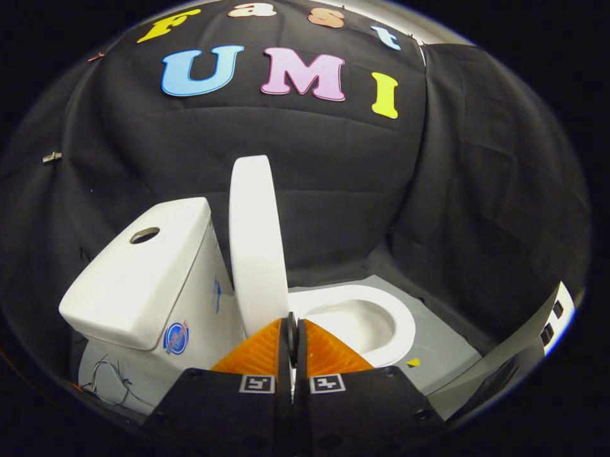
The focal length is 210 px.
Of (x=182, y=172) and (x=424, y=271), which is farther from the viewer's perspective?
(x=424, y=271)

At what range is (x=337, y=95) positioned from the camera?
0.711 metres

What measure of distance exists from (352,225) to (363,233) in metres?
0.109

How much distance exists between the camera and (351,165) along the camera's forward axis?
2.894ft

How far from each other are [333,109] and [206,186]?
63.1 cm

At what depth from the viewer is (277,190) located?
82.5cm

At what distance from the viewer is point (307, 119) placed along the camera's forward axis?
725 mm

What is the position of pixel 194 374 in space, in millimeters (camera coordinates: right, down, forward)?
(-48, 74, 60)

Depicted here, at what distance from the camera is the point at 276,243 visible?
0.454 ft

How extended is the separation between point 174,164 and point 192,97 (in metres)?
0.318

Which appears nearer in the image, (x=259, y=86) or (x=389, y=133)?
(x=259, y=86)

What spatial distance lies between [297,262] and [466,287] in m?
0.947

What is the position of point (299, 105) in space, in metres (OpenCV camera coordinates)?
(-0.013, -0.562, 0.688)

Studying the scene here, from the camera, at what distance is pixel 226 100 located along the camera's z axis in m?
0.594

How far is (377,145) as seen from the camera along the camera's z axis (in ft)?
2.871

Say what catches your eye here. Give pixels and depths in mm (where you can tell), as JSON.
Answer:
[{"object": "bowl", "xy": [354, 317]}, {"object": "tank", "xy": [148, 279]}, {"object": "grey floor mat", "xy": [447, 355], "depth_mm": 603}]

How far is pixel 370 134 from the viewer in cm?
83.9
